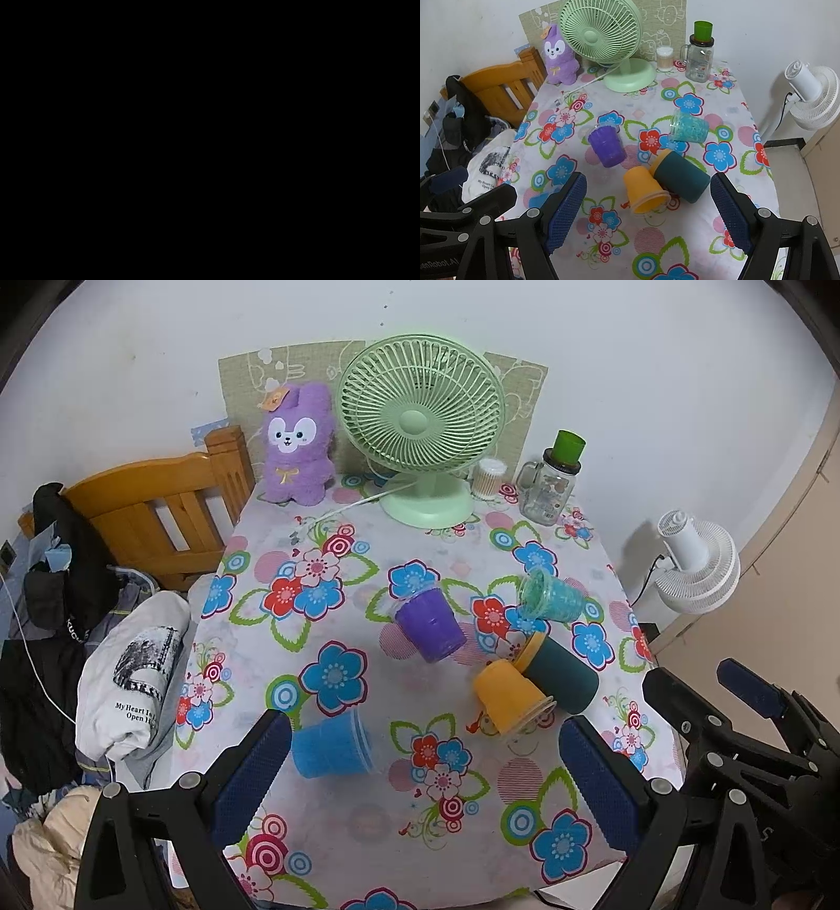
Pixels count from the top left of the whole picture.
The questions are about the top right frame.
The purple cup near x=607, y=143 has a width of 6 centimeters.
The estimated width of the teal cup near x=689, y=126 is 6 centimeters.
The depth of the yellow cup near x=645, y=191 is 30 centimeters.
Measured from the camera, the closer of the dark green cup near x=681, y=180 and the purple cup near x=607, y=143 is the dark green cup.
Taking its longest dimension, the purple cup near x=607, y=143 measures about 9 centimeters.
